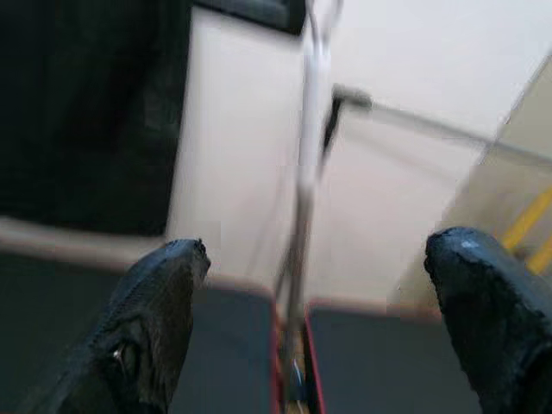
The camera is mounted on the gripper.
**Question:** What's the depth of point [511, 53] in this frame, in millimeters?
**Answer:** 802 mm.

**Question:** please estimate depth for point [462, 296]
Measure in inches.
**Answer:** 3.2 in.

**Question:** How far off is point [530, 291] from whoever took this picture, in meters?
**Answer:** 0.066 m.

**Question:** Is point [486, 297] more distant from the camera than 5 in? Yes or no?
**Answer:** No.

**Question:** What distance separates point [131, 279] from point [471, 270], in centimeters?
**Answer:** 7.4 cm.

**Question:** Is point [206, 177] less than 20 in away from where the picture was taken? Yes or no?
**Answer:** No.

